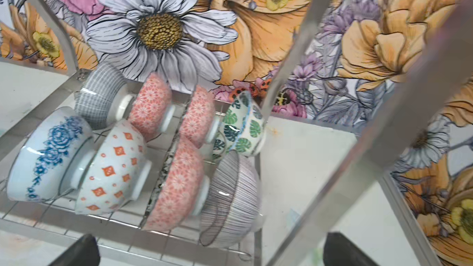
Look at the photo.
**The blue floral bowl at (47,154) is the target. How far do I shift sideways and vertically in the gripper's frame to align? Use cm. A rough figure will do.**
left 17 centimeters, then down 6 centimeters

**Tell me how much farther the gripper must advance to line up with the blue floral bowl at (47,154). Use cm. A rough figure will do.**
approx. 14 centimeters

